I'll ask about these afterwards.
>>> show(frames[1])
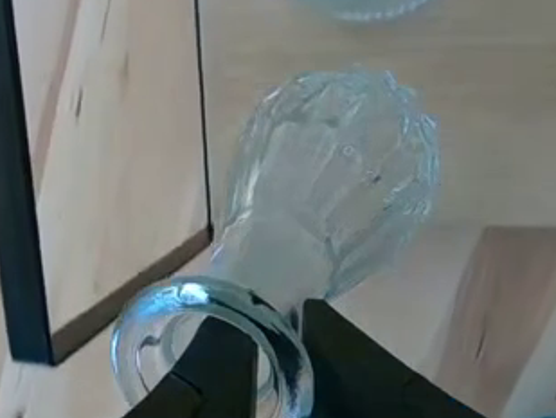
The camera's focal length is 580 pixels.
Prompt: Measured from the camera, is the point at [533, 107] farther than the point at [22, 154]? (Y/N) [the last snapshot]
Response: Y

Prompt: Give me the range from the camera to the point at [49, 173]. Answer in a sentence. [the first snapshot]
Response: The point at [49, 173] sits 313 mm from the camera.

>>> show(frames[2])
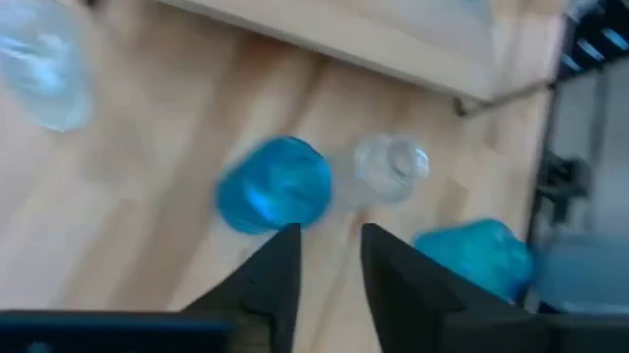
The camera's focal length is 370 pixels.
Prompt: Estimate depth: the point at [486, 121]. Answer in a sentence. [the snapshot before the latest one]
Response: The z-distance from the camera to the point at [486, 121] is 227 mm.

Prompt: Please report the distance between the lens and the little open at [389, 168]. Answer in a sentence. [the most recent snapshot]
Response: The image puts the little open at [389, 168] at a depth of 271 mm.

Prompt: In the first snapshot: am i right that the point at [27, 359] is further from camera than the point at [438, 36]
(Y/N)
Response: N

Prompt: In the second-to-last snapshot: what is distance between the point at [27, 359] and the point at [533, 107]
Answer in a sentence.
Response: A string stretched from the point at [27, 359] to the point at [533, 107] would measure 192 mm.

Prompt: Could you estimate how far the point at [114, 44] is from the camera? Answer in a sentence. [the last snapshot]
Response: Seen from the camera, the point at [114, 44] lies at a depth of 287 mm.

